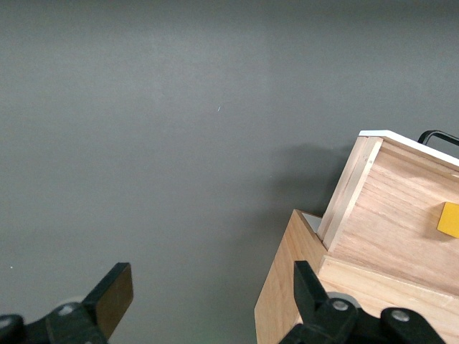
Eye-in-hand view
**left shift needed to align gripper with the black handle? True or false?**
False

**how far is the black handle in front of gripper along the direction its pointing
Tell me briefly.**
Estimated 250mm.

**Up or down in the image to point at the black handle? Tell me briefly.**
I'd say up.

